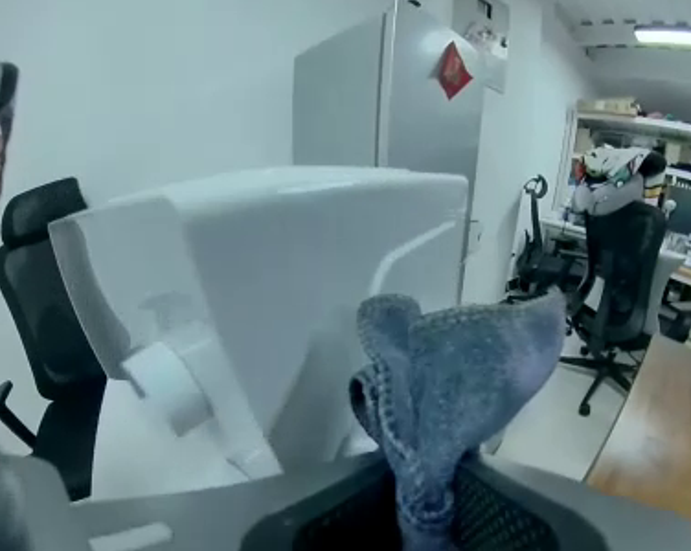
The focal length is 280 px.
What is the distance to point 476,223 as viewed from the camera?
5.000 ft

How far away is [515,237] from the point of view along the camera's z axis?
1865 millimetres

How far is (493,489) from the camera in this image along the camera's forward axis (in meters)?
0.06

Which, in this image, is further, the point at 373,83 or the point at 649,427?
the point at 373,83

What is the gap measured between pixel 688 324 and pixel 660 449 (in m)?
1.20

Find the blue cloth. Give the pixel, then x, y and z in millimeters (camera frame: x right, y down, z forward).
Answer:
[451,373], at (33, 32, 81)

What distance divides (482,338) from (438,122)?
3.021 ft

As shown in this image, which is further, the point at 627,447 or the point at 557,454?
the point at 557,454

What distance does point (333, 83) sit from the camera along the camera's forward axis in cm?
86.4

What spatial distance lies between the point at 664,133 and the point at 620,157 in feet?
7.13

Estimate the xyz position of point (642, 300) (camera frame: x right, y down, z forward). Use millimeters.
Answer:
(1186, 59, 709)

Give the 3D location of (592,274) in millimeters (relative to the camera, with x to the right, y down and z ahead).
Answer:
(1194, -46, 1014)

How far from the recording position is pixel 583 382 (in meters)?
1.12

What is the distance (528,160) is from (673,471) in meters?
2.10

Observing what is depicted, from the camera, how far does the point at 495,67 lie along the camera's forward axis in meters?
1.27

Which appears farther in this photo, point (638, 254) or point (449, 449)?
point (638, 254)

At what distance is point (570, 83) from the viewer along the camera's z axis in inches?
76.29

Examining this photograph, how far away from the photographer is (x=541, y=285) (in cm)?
170.6
